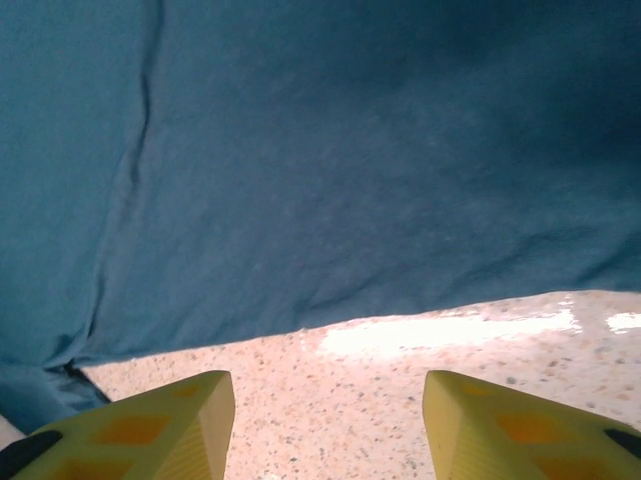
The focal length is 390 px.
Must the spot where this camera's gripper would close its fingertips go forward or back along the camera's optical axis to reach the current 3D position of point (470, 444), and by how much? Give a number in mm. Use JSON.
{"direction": "back", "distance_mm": 27}

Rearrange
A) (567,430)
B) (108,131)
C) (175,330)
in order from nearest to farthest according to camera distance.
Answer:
(567,430) → (108,131) → (175,330)

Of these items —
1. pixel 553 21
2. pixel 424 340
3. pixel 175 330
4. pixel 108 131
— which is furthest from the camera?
pixel 175 330

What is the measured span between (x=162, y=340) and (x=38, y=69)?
170 millimetres

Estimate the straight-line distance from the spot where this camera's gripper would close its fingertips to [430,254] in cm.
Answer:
7.8

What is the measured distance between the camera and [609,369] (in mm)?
139

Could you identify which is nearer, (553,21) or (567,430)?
(567,430)

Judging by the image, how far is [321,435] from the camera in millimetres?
220

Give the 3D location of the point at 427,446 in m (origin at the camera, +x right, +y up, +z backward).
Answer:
(0.051, -0.099, -0.190)

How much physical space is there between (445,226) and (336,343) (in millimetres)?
81

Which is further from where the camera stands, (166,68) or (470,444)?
(166,68)

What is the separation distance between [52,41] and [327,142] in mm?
160

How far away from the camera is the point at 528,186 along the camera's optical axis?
0.424 ft

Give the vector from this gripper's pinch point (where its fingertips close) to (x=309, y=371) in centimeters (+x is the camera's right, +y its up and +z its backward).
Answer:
(-0.8, -3.2, -11.3)

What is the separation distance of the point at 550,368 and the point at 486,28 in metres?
0.124

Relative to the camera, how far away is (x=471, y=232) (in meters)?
0.143

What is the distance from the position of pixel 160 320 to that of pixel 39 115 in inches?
5.47

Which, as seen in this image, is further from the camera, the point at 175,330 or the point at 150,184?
the point at 175,330

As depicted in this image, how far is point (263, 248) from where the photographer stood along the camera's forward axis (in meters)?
0.188

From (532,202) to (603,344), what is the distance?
58mm

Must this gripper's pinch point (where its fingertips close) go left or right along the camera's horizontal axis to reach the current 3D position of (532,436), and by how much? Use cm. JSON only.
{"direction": "right", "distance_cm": 3.6}

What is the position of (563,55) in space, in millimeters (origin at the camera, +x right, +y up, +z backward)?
(70, 55, -113)

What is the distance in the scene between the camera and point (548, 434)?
0.065 m

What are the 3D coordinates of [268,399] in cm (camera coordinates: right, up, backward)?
(-3.1, -9.1, -22.9)

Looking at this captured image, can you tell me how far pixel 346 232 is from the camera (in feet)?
0.543

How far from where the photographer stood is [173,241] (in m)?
0.214

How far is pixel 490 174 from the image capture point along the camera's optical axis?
0.436ft
